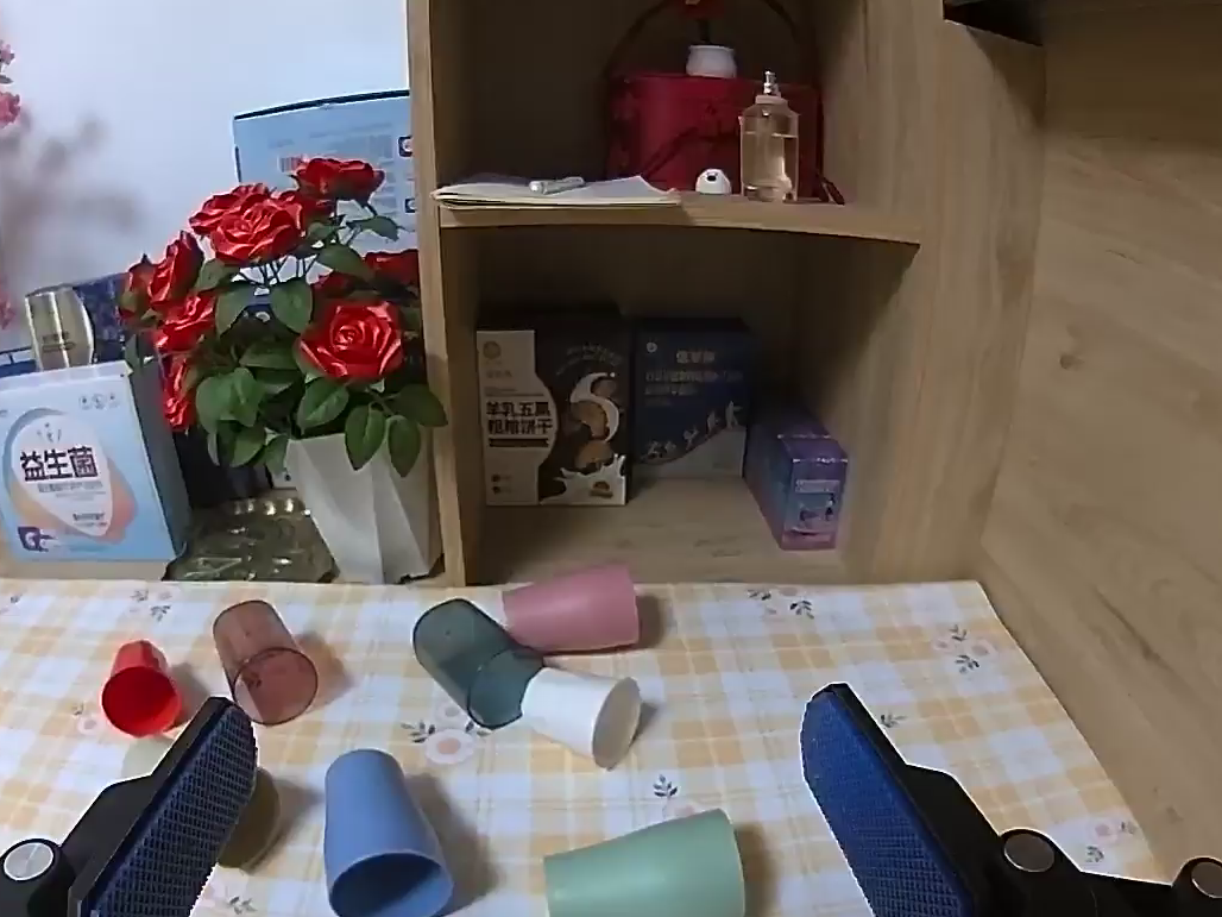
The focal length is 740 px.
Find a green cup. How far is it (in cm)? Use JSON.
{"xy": [675, 877], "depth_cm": 35.4}
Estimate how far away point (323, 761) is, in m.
0.52
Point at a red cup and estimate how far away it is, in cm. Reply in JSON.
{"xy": [140, 699], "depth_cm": 54.6}
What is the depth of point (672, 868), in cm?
35.7
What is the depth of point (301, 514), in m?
0.92
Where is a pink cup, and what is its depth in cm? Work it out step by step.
Pixel: (577, 614)
Edges: (567, 576), (576, 652)
Span in pixels = sqrt((576 - 567)^2 + (652 - 576)^2) = 77 px
Physical span ≈ 6.4 cm
Distance from the camera = focal length * physical span / span in pixels = 740 * 6.4 / 77 = 61.5 cm
